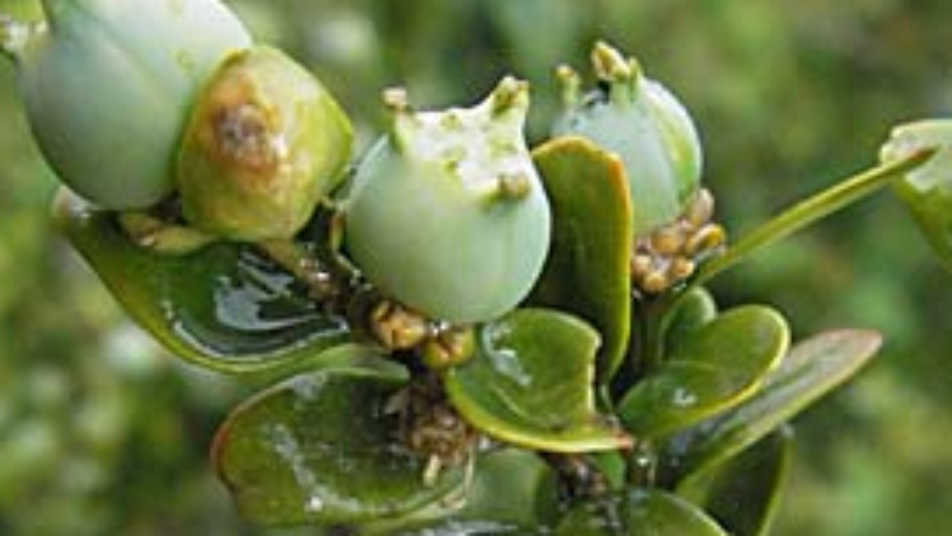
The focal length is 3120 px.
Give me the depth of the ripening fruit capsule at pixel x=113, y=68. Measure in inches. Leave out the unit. 4.1
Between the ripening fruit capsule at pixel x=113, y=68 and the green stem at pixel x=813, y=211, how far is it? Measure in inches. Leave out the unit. 1.1
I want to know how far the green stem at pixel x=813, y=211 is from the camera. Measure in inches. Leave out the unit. 4.5
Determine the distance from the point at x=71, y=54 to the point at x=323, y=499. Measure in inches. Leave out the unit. 0.8
